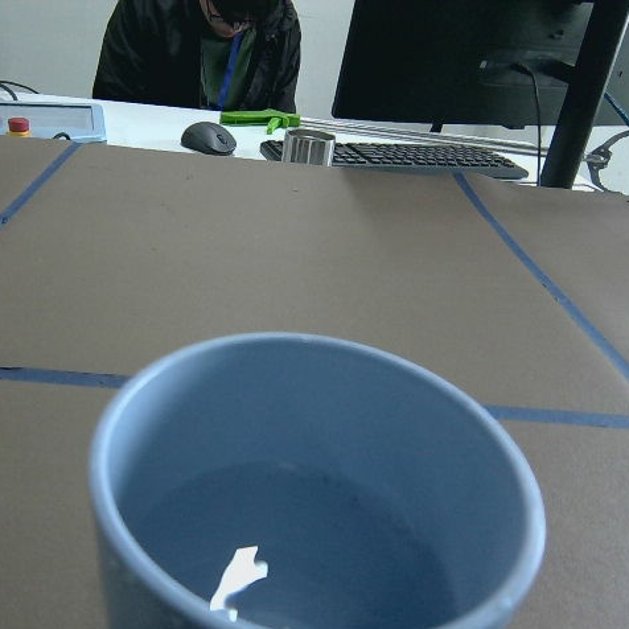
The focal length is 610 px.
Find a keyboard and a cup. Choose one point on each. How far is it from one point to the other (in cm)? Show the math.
Keyboard: at (398, 157), depth ≈ 102.5 cm
Cup: at (290, 481), depth ≈ 15.6 cm
Gap in the image plane ≈ 39.2 cm
Depth gap = 102.5 - 15.6 = 86.9 cm
Total distance = √(gap in the image plane² + depth gap²) = √(39.2² + 86.9²) = 95.3 cm
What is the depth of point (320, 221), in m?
0.511
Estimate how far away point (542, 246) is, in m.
0.512
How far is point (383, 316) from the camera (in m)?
0.381
